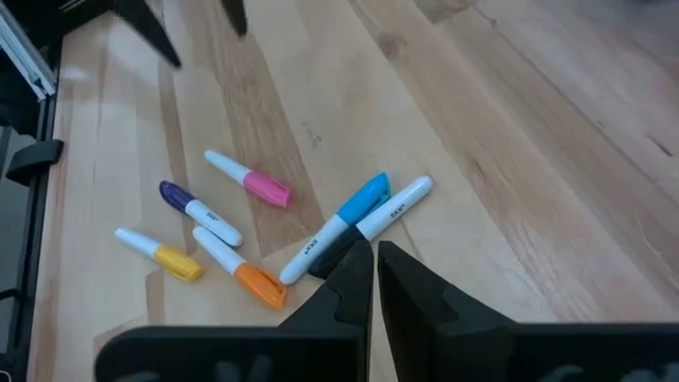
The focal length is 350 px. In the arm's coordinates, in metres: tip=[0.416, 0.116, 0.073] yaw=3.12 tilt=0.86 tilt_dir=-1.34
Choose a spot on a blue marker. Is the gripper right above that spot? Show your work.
Blue marker: pixel (373, 194)
Where the gripper would land: (405, 297)
Error right in the picture ≈ -0.013 m
Error up in the picture ≈ 0.058 m
Picture right, in the arm's axes = (cos(yaw), sin(yaw)) = (cos(3.12), sin(3.12)) = (-1.000, 0.022)
Picture up, in the arm's axes = (-sin(yaw), cos(yaw)) = (-0.022, -1.000)
Move = error right · picture right + error up · picture up = -0.013 · (-1.000, 0.022) + 0.058 · (-0.022, -1.000) = (0.012, -0.058) m
New position = tip + move = (0.416, 0.116) + (0.012, -0.058) = (0.428, 0.058) m
Distance to move = √(0.012² + (-0.058)²) = 0.059 m
Lined up (within 0.02 m)? 0.059 ≥ 0.02, so no
